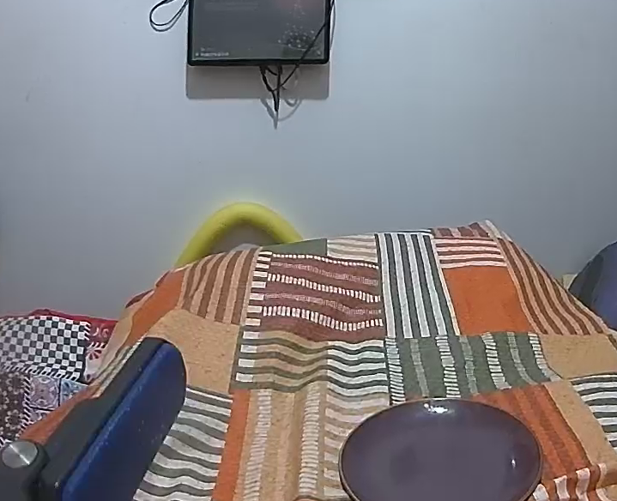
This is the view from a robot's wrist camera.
From the camera's viewpoint, the closer of the point at (465,245) and the point at (275,150) is the point at (465,245).
The camera is separated from the point at (449,33) by 1438 millimeters.
The camera depth at the point at (204,299) is 735 millimeters.
The distance between the lens and the point at (315,181) is 1561 millimeters.
The camera sees the point at (254,420) at a depth of 583 millimeters.
In camera coordinates, the point at (386,394) has a depth of 604 millimeters.
